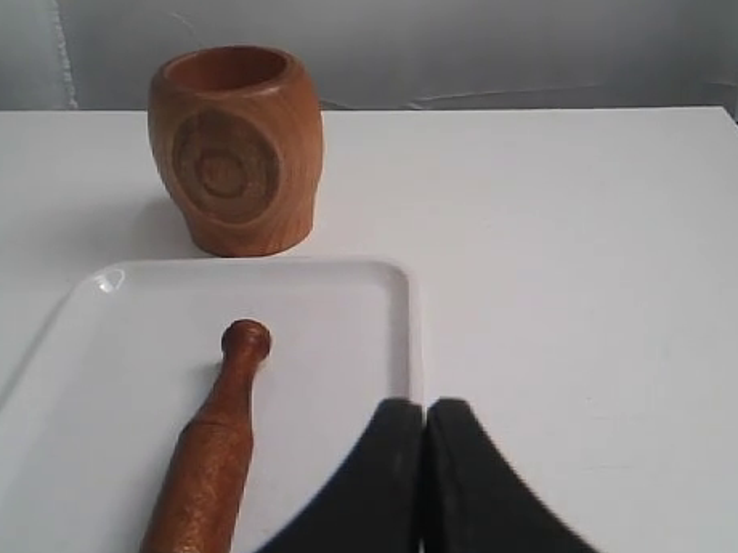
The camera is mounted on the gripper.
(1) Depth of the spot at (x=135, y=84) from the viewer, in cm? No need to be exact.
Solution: 80 cm.
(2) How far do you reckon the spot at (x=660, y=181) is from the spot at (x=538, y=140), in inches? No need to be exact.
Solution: 5 in.
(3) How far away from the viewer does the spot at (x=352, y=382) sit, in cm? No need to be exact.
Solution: 42 cm.
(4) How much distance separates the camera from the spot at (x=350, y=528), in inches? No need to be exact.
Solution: 3 in.
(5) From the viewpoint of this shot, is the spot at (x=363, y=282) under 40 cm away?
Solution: No.
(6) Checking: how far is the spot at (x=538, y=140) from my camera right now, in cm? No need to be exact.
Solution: 69 cm.
